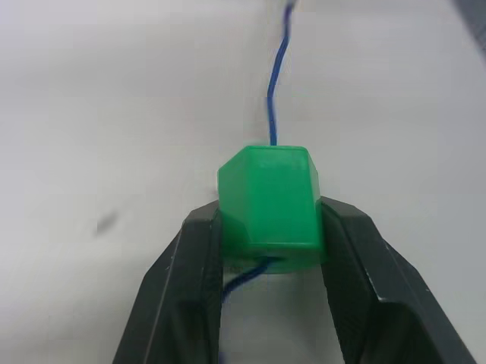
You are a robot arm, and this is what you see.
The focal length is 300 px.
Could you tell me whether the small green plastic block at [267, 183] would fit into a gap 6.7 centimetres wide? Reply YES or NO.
YES.
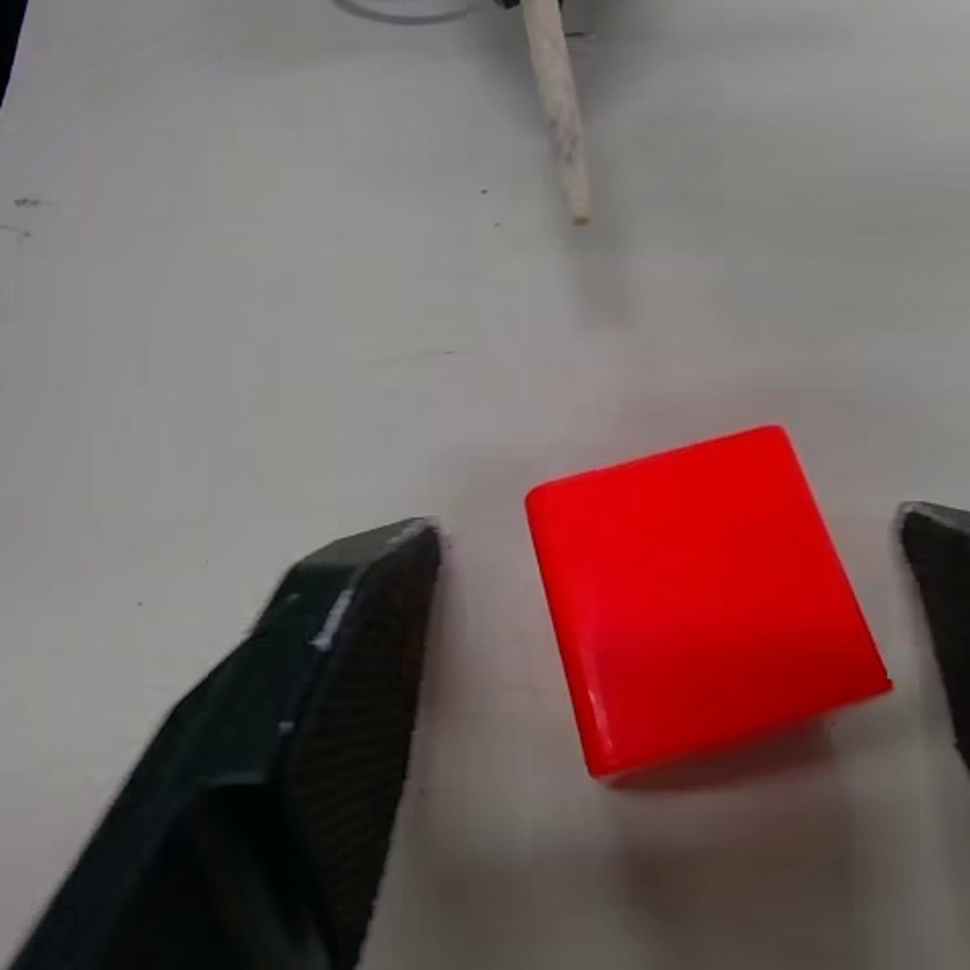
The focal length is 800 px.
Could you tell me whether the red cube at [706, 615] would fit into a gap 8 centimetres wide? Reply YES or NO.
YES.
